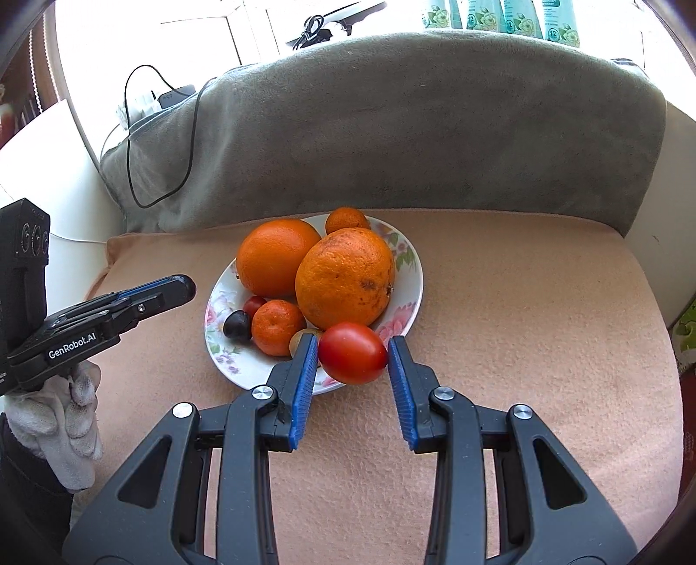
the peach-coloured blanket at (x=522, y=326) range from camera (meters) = 0.16
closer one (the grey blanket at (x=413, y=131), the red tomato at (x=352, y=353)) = red tomato
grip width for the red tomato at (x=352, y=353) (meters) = 0.03
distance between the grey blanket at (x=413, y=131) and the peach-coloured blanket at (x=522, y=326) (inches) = 7
